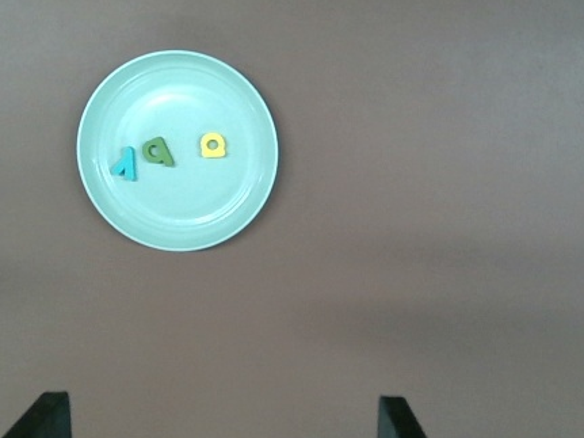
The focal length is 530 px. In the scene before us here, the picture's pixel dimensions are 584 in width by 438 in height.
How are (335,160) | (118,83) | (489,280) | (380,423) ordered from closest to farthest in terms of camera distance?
1. (380,423)
2. (118,83)
3. (335,160)
4. (489,280)

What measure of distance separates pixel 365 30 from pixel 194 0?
0.173 meters

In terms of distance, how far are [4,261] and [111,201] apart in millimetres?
142

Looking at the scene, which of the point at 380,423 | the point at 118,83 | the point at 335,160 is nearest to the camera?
the point at 380,423

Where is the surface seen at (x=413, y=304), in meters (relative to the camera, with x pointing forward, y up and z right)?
(0.591, -0.095, 0.135)

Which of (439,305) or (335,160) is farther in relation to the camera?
(439,305)

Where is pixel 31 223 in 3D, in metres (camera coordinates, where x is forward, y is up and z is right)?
(0.543, -0.004, -0.277)

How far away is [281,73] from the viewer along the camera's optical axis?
532mm

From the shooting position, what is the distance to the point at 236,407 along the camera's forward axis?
23.67 inches

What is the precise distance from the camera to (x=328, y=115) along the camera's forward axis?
1.786 ft

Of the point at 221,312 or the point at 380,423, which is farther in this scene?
the point at 221,312

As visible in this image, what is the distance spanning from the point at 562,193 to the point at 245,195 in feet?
1.123

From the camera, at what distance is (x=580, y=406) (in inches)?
24.85

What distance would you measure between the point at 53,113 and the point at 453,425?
56.6 centimetres

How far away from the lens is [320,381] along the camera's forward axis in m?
0.602

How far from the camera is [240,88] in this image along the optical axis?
515mm

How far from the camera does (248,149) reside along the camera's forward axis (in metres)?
0.535

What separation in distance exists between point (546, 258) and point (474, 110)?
185 millimetres

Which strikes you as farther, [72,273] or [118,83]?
[72,273]

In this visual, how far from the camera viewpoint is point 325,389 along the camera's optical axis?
60.4 centimetres

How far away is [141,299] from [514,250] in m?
0.413

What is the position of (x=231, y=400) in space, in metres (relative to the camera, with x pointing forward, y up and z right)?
(0.599, -0.209, -0.070)

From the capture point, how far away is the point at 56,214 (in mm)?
543
